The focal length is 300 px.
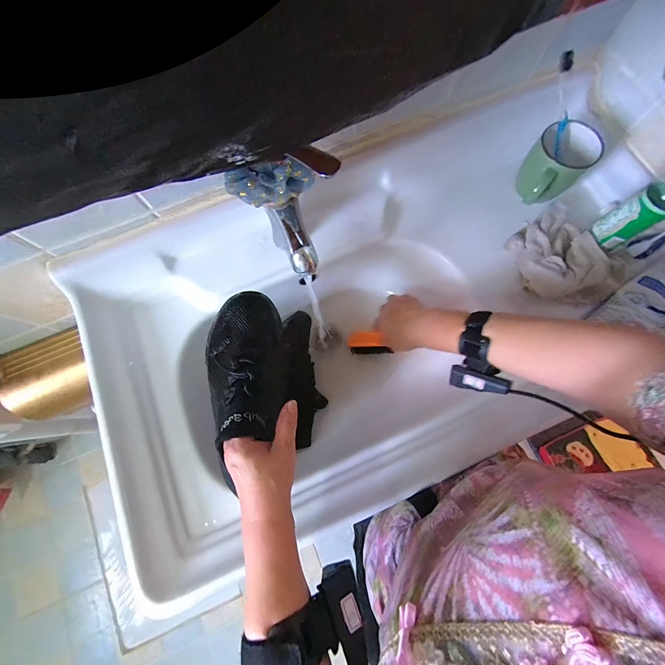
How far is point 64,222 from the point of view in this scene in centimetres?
36.5

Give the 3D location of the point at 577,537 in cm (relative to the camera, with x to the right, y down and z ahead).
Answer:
(13.4, 11.2, 16.2)

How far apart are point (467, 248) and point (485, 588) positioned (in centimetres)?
46.4

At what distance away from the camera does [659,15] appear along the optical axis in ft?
1.223

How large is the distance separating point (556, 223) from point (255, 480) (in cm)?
55.6

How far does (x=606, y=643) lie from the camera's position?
0.133 metres

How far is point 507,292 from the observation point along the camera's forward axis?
1.603 feet

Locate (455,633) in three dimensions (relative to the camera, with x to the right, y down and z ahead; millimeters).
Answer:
(70, 171, 168)

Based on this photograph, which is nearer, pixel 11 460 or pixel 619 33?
pixel 619 33

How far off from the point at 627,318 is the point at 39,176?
618 millimetres

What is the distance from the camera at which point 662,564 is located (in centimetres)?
13.7

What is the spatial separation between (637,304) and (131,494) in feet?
2.436

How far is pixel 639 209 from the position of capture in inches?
14.69

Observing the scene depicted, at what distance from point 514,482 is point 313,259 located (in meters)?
0.277

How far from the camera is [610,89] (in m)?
0.462

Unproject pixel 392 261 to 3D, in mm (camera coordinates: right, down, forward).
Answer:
(106, -125, 525)

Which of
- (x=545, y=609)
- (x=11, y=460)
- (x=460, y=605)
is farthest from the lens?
(x=11, y=460)

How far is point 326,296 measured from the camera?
573 mm

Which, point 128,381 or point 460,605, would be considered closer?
point 460,605

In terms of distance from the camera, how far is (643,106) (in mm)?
436

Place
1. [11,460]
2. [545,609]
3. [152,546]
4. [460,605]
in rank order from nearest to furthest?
1. [545,609]
2. [460,605]
3. [152,546]
4. [11,460]

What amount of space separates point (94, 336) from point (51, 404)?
29.5 cm
